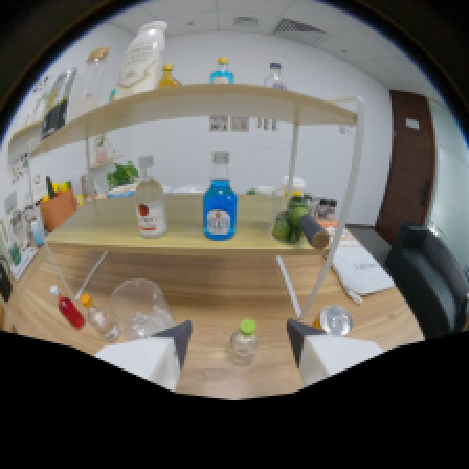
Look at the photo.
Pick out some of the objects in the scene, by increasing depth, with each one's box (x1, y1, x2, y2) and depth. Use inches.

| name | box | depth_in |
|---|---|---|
| small jar with green lid | [228, 318, 258, 366] | 7.3 |
| silver can | [314, 306, 354, 337] | 7.3 |
| clear glass liquor bottle | [134, 157, 168, 239] | 7.4 |
| blue liquor bottle | [203, 151, 237, 241] | 7.5 |
| clear bottle with orange cap | [82, 293, 119, 343] | 7.9 |
| clear glass ice bucket | [111, 278, 176, 341] | 8.1 |
| wooden two-tier shelf | [29, 84, 364, 316] | 9.4 |

